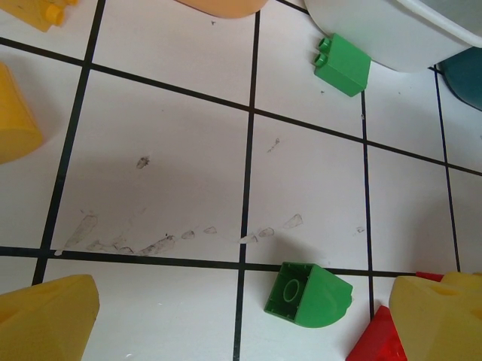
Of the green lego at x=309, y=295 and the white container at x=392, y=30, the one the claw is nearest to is the green lego.
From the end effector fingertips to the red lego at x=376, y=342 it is 0.139 meters.
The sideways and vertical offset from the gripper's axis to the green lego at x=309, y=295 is 0.034 meters right and 0.046 meters down.
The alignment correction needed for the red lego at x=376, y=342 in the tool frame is 0.084 meters right and 0.099 meters down.
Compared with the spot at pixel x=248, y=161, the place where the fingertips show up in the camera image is lower.
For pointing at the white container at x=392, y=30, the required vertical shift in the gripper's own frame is up.
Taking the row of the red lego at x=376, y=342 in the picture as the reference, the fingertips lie above it.
